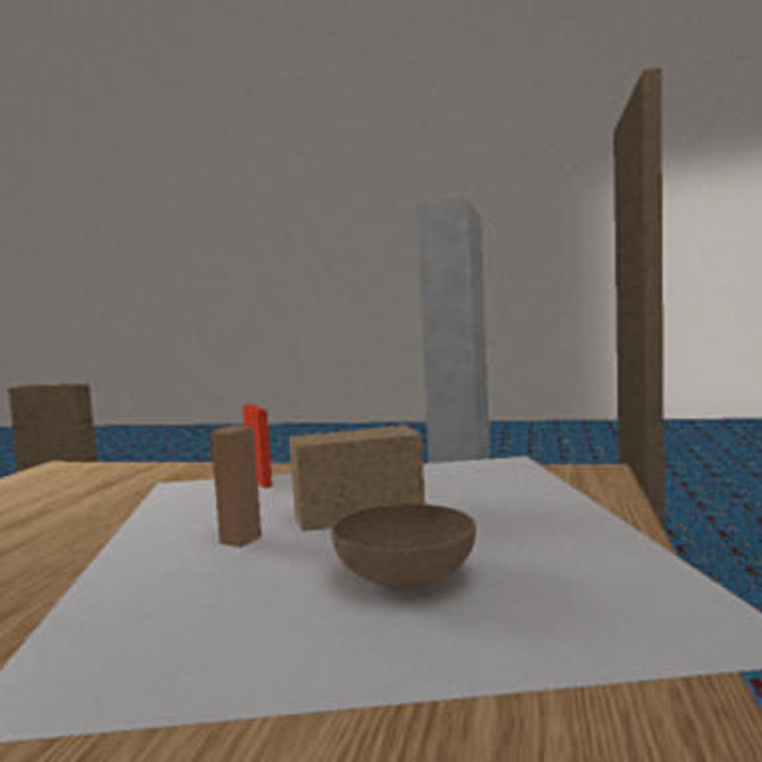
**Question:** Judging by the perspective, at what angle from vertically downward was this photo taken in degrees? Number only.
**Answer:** 84

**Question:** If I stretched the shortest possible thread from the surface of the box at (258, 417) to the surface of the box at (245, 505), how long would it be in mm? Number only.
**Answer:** 118

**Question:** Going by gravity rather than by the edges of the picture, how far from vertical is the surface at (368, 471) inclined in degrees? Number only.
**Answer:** 0

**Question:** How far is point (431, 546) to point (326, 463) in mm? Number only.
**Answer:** 103

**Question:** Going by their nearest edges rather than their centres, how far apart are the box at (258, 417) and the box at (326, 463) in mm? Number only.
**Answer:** 90

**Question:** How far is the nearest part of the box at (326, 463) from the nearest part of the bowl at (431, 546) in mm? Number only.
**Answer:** 61

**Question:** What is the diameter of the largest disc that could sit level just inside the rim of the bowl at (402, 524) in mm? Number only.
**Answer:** 78

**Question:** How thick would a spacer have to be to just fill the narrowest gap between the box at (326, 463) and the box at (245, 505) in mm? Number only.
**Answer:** 28

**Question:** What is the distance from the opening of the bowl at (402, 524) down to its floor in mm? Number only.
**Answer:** 28

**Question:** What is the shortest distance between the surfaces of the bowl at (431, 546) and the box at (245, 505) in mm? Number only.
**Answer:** 82

